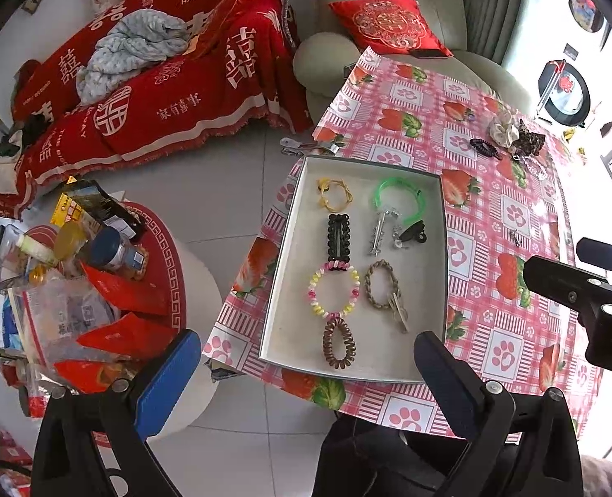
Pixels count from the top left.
Q: Is the silver clip @ (380, 232) more than 21 cm from where the picture was taken?
A: Yes
Q: Could you estimate how far the cluttered round side table @ (158, 240) is from the camera? Use centimeters.
A: 60.8 cm
Q: Can you estimate how far the black hair clip @ (339, 236) is from the silver clip @ (380, 232)? Use centimeters.
A: 5.6 cm
Q: i need the depth for the black hair clip @ (339, 236)
Use centimeters.
A: 33.7 cm
